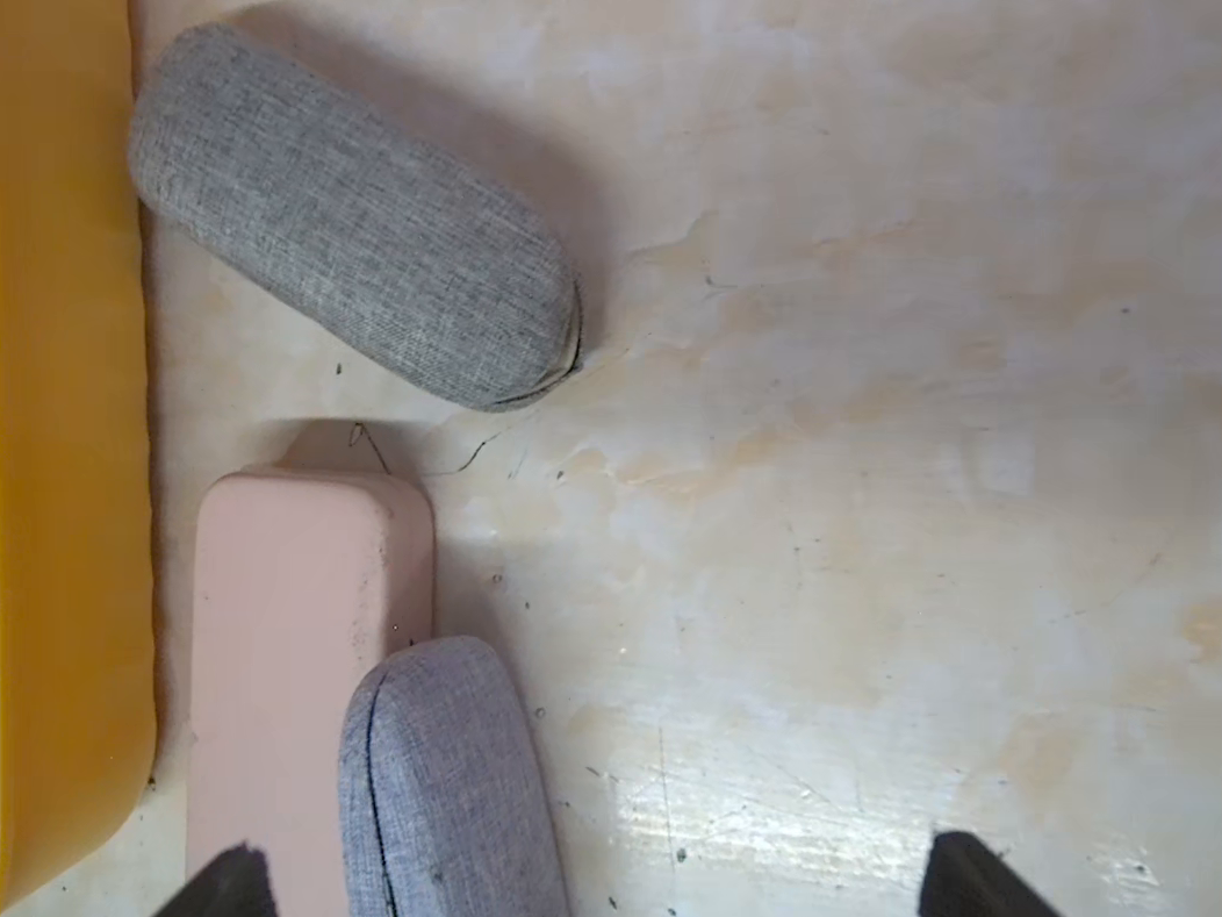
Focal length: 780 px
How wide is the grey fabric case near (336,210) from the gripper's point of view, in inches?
2.2 inches, roughly.

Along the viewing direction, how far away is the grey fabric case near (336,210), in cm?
Roughly 21.8 centimeters from the viewpoint.

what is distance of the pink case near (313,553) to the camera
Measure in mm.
229 millimeters from the camera.

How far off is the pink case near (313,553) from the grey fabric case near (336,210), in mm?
About 92 millimeters apart.

